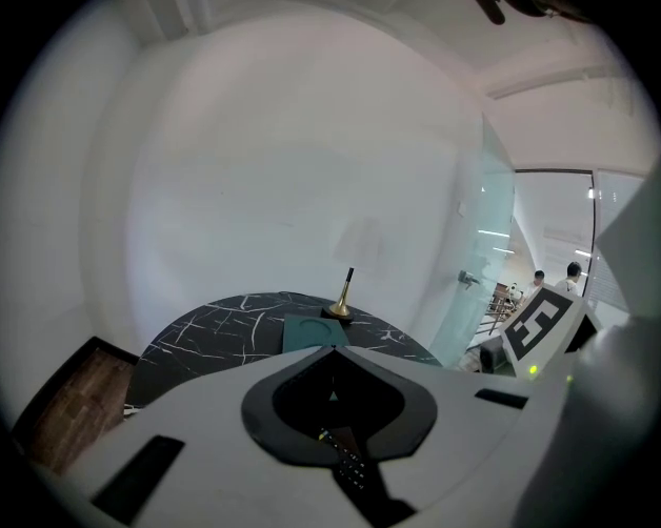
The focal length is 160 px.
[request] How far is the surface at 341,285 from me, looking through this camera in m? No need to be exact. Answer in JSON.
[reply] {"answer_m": 0.75}
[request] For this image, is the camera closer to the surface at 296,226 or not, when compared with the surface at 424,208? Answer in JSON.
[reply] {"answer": true}
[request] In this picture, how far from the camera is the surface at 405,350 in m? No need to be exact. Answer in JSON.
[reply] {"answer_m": 0.46}
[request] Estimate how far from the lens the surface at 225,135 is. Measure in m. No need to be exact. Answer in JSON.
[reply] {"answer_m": 0.46}
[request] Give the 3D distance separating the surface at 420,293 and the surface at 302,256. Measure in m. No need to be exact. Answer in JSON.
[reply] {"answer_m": 0.77}
